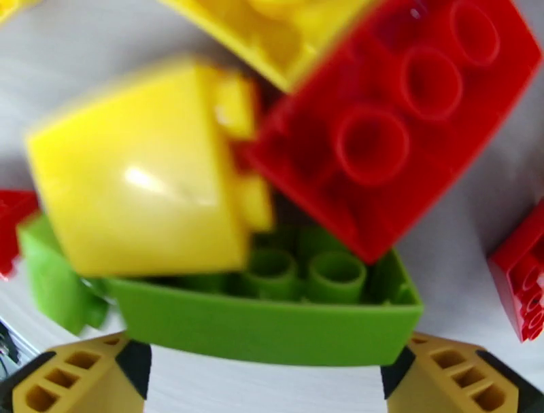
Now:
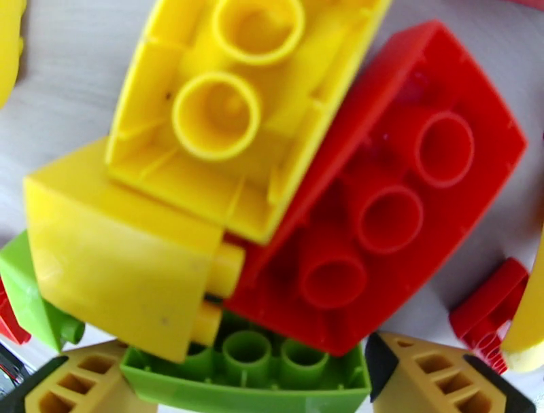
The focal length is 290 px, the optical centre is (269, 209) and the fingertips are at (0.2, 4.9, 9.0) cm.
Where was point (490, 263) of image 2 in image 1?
[523, 204]
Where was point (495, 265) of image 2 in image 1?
[527, 209]
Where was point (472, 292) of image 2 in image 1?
[508, 236]
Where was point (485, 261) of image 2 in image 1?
[519, 203]
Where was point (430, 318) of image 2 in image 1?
[467, 264]
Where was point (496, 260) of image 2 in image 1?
[528, 203]
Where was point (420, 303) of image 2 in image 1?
[455, 234]
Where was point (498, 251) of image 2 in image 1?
[530, 195]
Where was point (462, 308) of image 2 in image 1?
[502, 248]
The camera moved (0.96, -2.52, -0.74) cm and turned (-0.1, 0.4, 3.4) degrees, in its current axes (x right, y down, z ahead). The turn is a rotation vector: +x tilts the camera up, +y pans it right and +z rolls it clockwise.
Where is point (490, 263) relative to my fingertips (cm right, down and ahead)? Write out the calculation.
In image 1: (523, 204)
Lens distortion: too large to triangulate
Estimated depth: about 7.3 cm
Right of the camera: about 7.5 cm
Down from the camera: about 1.8 cm
Offset = (right, down, depth) - fingertips = (7.5, 1.8, 7.3) - (0.2, 4.9, 9.0) = (7.3, -3.1, -1.7) cm
Between the fingers? no
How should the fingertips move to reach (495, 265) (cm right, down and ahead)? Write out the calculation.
In image 1: (527, 209)
Lens distortion: too large to triangulate
Estimated depth: about 7.4 cm
Right of the camera: about 7.9 cm
Down from the camera: about 2.0 cm
Offset = (right, down, depth) - fingertips = (7.9, 2.0, 7.4) - (0.2, 4.9, 9.0) = (7.7, -2.9, -1.6) cm
Between the fingers? no
